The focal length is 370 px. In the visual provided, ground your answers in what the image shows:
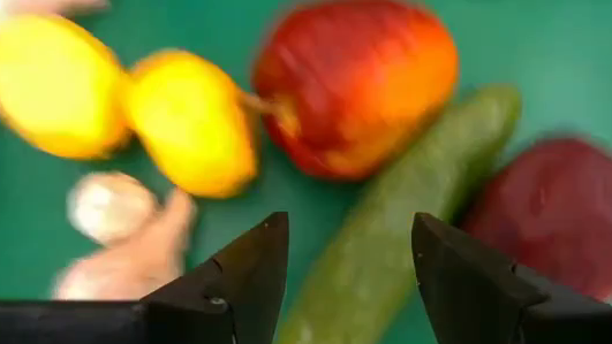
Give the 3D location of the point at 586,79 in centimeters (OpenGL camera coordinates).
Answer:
(16.4, 5.4, -21.1)

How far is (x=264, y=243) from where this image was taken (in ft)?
0.271

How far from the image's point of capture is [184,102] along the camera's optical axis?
14.7 cm

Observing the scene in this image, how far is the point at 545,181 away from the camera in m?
0.142

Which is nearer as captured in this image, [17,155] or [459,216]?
[459,216]

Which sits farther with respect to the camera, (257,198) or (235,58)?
(235,58)

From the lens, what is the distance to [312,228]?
18.0 centimetres

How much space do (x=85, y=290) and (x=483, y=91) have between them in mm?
180

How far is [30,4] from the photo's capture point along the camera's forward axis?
0.182 metres

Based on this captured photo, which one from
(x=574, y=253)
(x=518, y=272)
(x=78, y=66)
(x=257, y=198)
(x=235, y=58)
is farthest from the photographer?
(x=235, y=58)

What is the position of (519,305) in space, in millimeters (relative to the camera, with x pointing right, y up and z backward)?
(33, -21, -57)

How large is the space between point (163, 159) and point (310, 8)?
8.4 centimetres

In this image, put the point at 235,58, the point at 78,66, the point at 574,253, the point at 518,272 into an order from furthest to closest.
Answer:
the point at 235,58 → the point at 78,66 → the point at 574,253 → the point at 518,272

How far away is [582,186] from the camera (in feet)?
0.455

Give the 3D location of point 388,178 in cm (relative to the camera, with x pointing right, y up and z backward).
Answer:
(3.3, -0.3, -14.9)

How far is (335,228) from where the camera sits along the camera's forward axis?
180 mm

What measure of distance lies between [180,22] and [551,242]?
208 mm

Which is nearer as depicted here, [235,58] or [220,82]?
[220,82]

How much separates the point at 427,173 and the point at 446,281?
0.072 m

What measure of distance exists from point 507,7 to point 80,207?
254 millimetres

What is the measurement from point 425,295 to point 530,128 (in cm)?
15.3

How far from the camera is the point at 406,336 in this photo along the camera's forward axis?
169mm

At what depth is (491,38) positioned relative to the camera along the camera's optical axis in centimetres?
21.5
